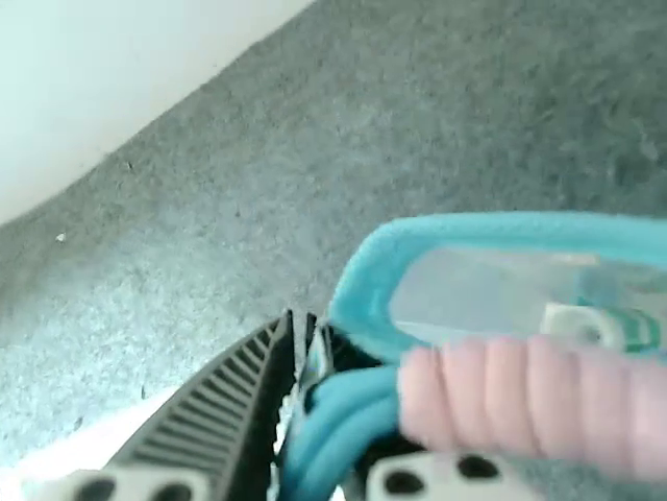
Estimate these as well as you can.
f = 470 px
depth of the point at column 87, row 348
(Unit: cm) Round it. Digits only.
39
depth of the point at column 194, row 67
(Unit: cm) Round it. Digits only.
40
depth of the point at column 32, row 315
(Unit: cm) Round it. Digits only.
42
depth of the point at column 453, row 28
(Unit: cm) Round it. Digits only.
30
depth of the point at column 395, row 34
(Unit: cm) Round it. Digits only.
32
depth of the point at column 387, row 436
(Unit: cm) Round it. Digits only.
9
